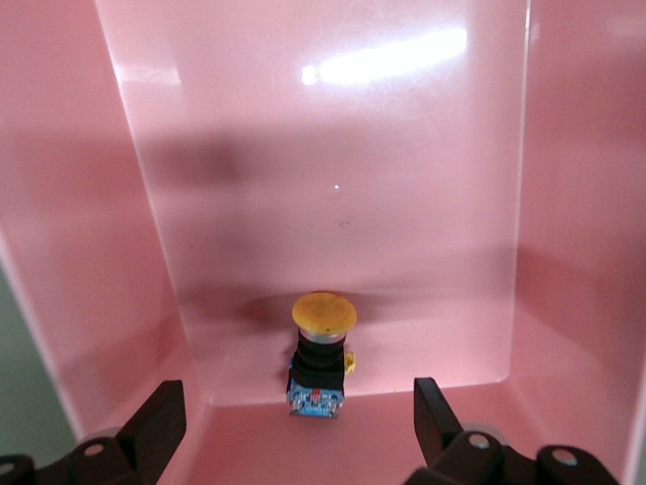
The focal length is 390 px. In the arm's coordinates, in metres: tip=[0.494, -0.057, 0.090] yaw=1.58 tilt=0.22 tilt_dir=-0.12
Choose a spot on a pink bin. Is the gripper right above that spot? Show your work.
Pink bin: pixel (214, 161)
Going straight down, the gripper lands at: (311, 288)
Error right in the picture ≈ -0.054 m
Error up in the picture ≈ 0.083 m
Picture right, in the arm's axes = (cos(yaw), sin(yaw)) = (cos(1.58), sin(1.58)) = (-0.009, 1.000)
Picture up, in the arm's axes = (-sin(yaw), cos(yaw)) = (-1.000, -0.009)
Move = error right × picture right + error up × picture up = -0.054 × (-0.009, 1.000) + 0.083 × (-1.000, -0.009) = (-0.083, -0.055) m
Target = tip + move = (0.494, -0.057) + (-0.083, -0.055) = (0.411, -0.112) m
Distance to move = √((-0.083)² + (-0.055)²) = 0.100 m
Lined up (within 0.02 m)? 0.100 ≥ 0.02, so no
